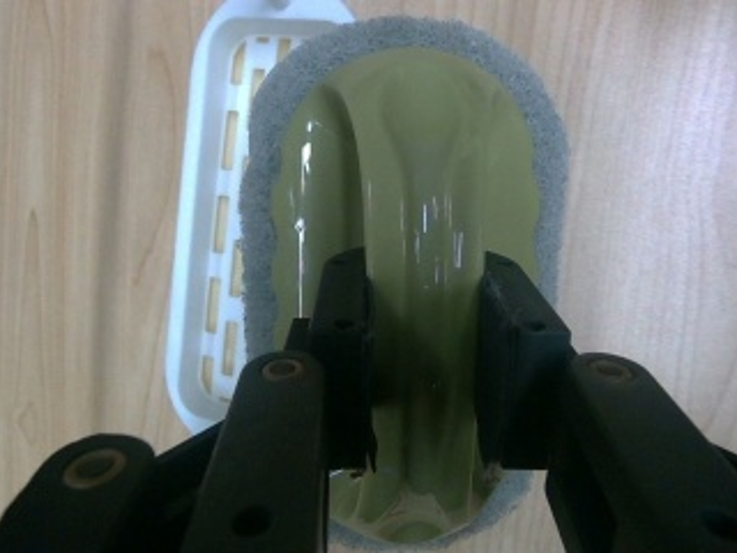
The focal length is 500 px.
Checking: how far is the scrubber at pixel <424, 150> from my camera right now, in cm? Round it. 9 cm
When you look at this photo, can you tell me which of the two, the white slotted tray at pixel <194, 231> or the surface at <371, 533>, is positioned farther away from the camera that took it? the white slotted tray at pixel <194, 231>
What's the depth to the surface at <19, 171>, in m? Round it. 0.23 m
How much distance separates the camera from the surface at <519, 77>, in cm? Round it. 11 cm
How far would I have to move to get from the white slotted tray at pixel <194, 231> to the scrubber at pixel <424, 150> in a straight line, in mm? 119 mm
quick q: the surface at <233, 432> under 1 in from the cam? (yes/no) no
